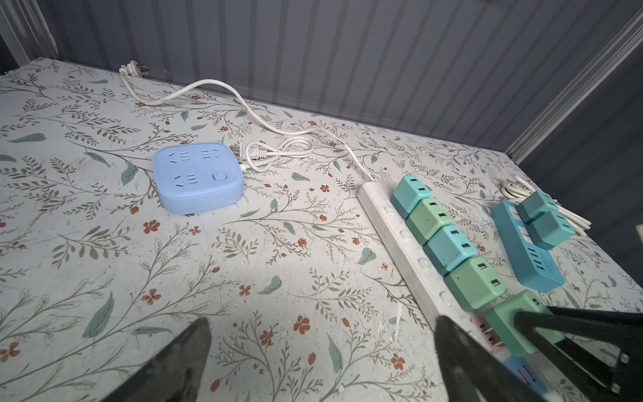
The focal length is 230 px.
### Does the blue square socket block at (449, 247) sit sideways between the light-blue socket block at (550, 229) and the image's right edge?
no

### To fix the centring error on the light-blue socket block at (550, 229), should the camera be rotated left or right?
right

### Facing the same way as the lens, would the blue square socket block at (449, 247) be off to your left or right?
right

